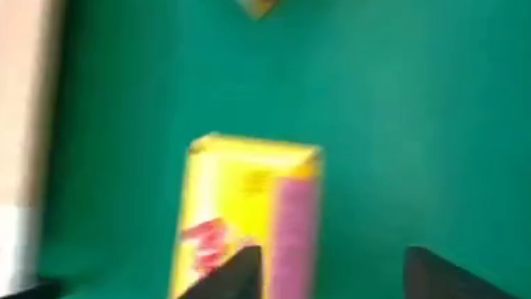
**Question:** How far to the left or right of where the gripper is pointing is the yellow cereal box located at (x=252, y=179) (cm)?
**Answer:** left 2.2

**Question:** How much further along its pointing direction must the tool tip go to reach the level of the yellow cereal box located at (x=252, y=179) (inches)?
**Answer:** 1.3

